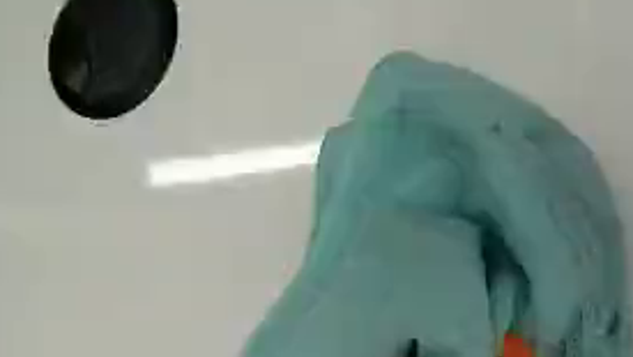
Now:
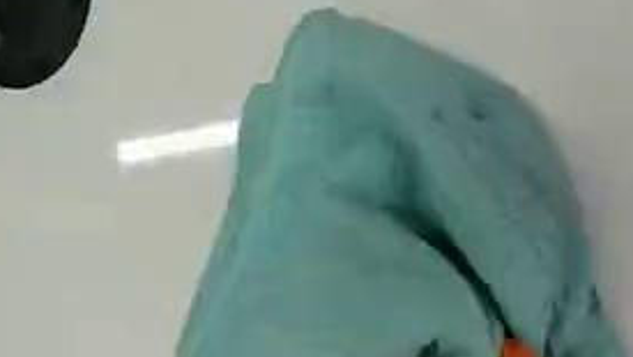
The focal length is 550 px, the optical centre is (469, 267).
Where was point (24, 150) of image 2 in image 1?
[102, 175]
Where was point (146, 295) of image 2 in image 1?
[214, 315]
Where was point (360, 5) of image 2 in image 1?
[433, 55]
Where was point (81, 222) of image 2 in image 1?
[154, 244]
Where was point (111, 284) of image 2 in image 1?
[180, 303]
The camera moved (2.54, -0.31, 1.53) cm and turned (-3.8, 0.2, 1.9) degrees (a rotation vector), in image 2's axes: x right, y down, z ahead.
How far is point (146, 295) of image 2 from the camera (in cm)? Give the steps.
In image 1: (214, 315)
Lens distortion: small
With the camera's turn undone = (214, 315) rotated by (3.8, -0.2, -1.9) degrees = (214, 287)
Shift in x = 214 - 146 = 68 px
Pixels from centre = 214 - 469 = -255 px
Depth = (focal length · move right - pixels from centre · move ahead) / shift = (550 · 2.54 - (-255) · 1.53) / 68 = (1397 - (-390.15)) / 68 = 1787.15 / 68 = 26.3 cm
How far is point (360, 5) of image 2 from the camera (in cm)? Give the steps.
In image 1: (433, 55)
Lens distortion: small
With the camera's turn undone = (433, 55) rotated by (3.8, -0.2, -1.9) degrees = (422, 13)
Shift in x = 422 - 360 = 62 px
Pixels from centre = 422 - 469 = -47 px
Depth = (focal length · move right - pixels from centre · move ahead) / shift = (550 · 2.54 - (-47) · 1.53) / 62 = (1397 - (-71.91)) / 62 = 1468.91 / 62 = 23.7 cm
